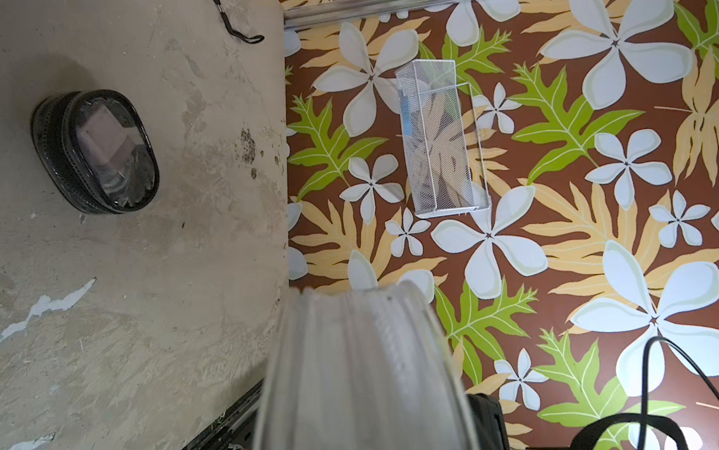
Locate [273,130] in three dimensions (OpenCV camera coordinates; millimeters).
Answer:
(-170, -178, 668)

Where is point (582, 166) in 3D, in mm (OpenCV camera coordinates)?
(441, -110, 652)

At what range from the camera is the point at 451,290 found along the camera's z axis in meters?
0.706

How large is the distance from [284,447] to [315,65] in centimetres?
83.9

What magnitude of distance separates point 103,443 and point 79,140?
0.254 metres

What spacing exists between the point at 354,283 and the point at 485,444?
70.0 centimetres

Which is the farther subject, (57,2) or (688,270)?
(688,270)

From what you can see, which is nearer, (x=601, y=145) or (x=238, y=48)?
(x=238, y=48)

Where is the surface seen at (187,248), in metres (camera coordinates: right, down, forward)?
(-0.213, 0.026, 0.433)

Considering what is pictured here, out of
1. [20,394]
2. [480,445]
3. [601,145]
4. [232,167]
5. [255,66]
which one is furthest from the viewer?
[601,145]

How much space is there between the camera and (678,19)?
0.622 m

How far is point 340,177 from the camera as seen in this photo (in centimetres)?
77.4

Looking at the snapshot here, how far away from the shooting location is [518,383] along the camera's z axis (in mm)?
674

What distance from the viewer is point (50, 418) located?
28.7cm

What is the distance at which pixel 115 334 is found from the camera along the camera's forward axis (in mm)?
339

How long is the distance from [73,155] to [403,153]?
0.579 m

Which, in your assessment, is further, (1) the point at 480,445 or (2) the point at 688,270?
(2) the point at 688,270

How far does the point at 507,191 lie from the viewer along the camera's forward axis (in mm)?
682

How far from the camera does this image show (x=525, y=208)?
67.4cm

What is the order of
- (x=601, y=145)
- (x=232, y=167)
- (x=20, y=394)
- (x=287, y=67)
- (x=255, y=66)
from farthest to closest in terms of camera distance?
(x=287, y=67) > (x=601, y=145) > (x=255, y=66) > (x=232, y=167) > (x=20, y=394)

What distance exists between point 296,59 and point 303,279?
0.492m

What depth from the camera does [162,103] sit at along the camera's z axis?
394 mm

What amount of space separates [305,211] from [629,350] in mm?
689
